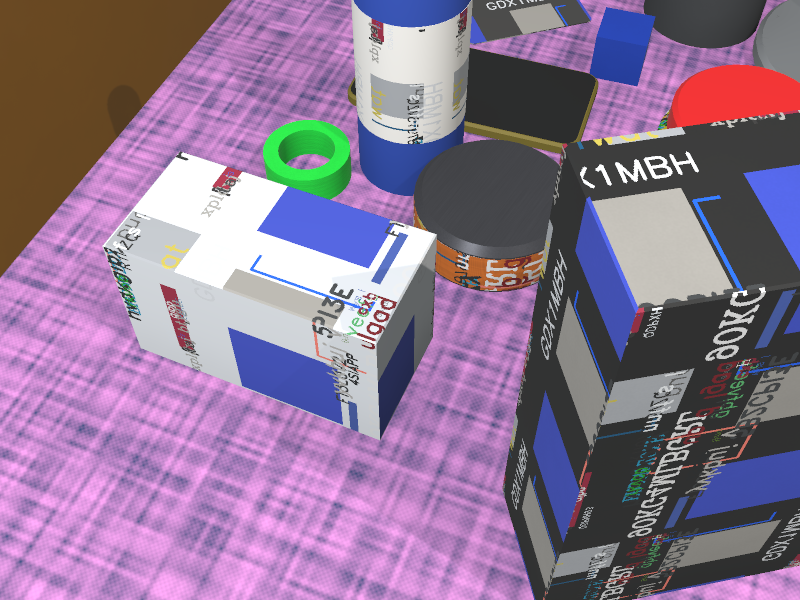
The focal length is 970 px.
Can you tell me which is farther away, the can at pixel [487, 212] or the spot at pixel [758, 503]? the can at pixel [487, 212]
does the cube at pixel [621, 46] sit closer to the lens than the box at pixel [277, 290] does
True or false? false
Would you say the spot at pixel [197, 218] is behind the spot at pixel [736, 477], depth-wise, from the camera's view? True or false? true
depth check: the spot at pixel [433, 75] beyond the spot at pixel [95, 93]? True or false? false
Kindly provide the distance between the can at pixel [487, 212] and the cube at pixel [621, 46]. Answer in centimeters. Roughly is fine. 17 cm
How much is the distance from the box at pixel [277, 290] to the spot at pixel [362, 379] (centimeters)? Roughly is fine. 5 cm
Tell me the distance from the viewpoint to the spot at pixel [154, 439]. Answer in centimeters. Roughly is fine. 46 cm
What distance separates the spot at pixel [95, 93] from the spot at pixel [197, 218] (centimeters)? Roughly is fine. 47 cm
